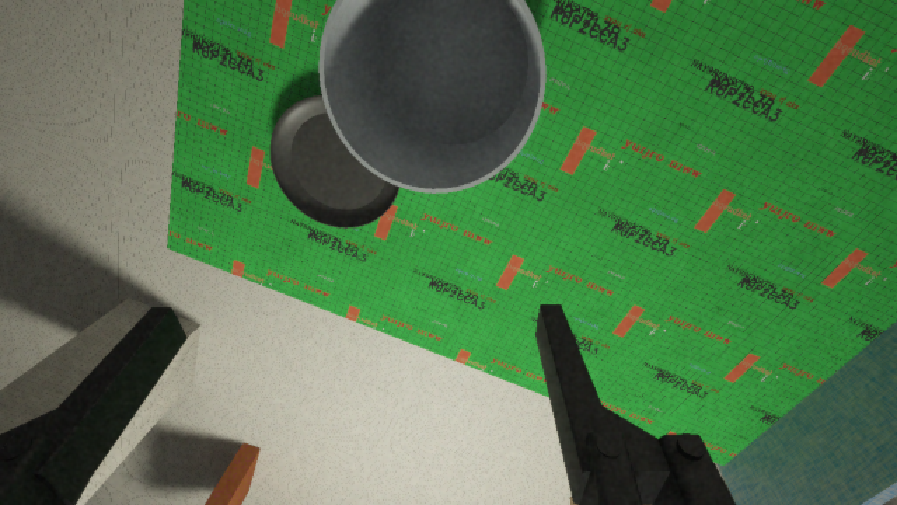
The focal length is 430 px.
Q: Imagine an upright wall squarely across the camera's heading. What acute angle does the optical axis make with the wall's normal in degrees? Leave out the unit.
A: 61
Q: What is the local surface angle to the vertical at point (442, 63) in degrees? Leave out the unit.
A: 90
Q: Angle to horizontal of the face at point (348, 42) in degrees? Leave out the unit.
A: 89
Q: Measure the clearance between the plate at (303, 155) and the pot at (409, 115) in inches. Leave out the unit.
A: 0.4
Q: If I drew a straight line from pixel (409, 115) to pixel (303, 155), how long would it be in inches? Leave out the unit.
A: 6.4
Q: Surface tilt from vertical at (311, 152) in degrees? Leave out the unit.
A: 90
